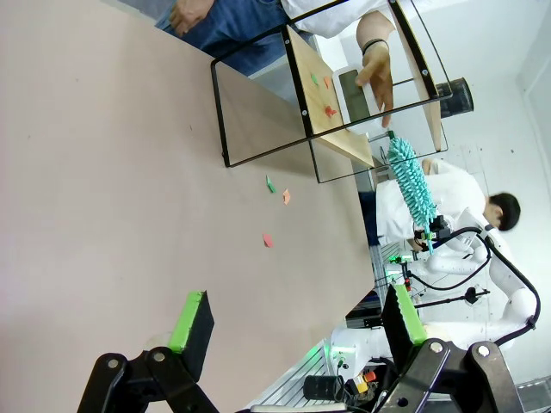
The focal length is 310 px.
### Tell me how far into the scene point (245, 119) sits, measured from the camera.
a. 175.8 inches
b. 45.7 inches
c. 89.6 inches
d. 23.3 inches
d. 23.3 inches

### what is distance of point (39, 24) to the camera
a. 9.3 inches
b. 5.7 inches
a. 9.3 inches

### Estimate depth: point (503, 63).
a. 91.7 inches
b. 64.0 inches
a. 91.7 inches

